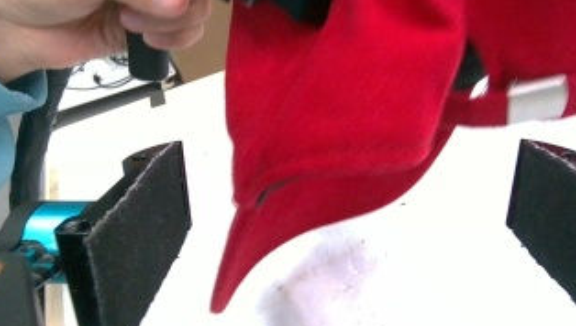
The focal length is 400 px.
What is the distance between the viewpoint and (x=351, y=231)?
31.0 centimetres

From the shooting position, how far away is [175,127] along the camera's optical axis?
1.550 ft

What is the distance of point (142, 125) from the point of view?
48.7 centimetres

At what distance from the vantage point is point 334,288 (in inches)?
10.78

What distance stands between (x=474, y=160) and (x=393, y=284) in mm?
150

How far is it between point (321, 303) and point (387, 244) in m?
0.067

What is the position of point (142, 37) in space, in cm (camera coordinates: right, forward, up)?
(-8.2, 22.5, 7.1)

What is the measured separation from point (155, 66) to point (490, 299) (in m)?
0.254

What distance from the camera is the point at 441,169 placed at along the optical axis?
1.141ft

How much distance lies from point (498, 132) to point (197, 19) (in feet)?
0.995

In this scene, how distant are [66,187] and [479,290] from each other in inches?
15.13

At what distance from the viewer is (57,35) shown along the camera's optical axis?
214mm

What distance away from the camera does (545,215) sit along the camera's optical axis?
0.276 ft

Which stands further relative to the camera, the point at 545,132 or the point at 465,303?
the point at 545,132

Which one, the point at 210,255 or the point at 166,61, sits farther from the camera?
the point at 210,255

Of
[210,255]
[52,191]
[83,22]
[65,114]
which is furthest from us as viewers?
[65,114]

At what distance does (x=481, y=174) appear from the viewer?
0.334m

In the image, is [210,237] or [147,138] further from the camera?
[147,138]

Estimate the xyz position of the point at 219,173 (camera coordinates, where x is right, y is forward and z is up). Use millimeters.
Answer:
(-66, 392, -10)

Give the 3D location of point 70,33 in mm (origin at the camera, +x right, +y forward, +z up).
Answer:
(-117, 217, 70)

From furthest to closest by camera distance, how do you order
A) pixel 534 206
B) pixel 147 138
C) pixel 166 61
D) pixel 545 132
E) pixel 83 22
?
1. pixel 147 138
2. pixel 545 132
3. pixel 166 61
4. pixel 83 22
5. pixel 534 206

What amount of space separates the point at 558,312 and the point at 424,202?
11.6cm

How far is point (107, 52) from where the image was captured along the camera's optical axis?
0.237 m
